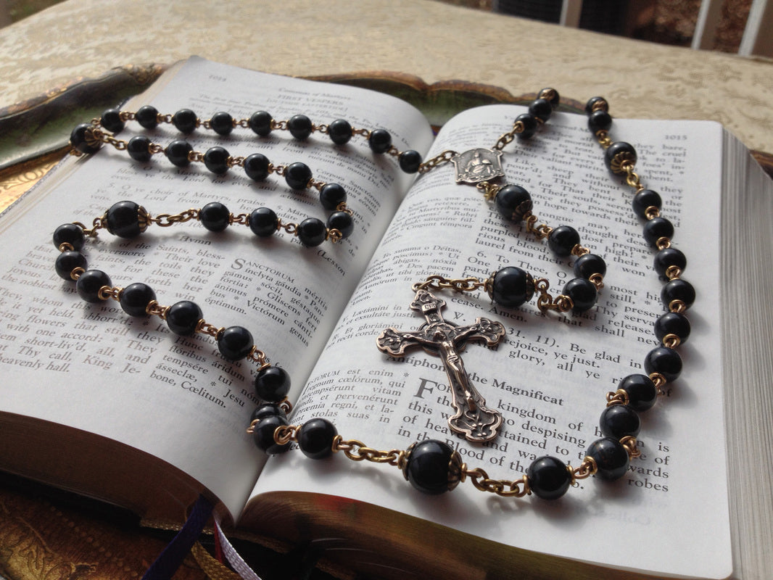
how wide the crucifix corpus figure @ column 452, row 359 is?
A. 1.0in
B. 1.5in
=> A
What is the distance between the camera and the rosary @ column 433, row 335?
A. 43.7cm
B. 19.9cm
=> B
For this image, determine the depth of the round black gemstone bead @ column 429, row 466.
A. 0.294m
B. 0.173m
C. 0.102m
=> B
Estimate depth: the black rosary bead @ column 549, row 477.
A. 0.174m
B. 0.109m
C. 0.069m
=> A
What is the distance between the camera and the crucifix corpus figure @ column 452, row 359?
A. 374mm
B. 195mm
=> B
